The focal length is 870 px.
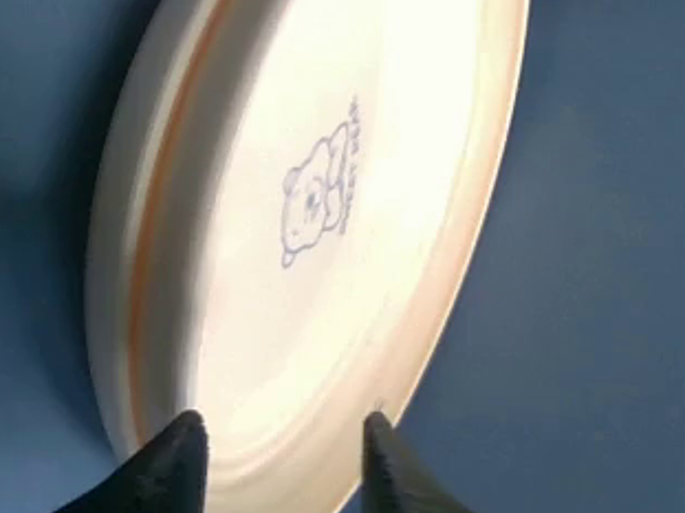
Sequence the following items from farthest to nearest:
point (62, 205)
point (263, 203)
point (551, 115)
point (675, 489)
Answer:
point (551, 115) → point (675, 489) → point (263, 203) → point (62, 205)

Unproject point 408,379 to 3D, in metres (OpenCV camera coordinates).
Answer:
(0.024, 0.045, 0.312)

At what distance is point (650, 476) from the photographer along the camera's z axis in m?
0.302

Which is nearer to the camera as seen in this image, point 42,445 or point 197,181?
point 197,181

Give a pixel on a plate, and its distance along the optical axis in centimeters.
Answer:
(335, 208), 26.0 centimeters

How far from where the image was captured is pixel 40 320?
0.577 feet

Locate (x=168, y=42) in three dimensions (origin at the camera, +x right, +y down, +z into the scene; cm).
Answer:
(-3.1, -3.8, 15.7)

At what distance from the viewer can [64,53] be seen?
162mm

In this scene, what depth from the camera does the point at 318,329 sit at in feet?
0.901

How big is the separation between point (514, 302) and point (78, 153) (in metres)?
0.194

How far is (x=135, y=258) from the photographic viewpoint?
0.156m

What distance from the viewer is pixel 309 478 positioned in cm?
27.7

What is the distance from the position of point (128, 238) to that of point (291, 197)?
0.269 ft

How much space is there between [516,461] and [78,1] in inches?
9.02

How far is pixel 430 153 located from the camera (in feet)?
0.971

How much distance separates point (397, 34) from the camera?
25.0 cm

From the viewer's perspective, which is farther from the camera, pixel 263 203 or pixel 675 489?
pixel 675 489
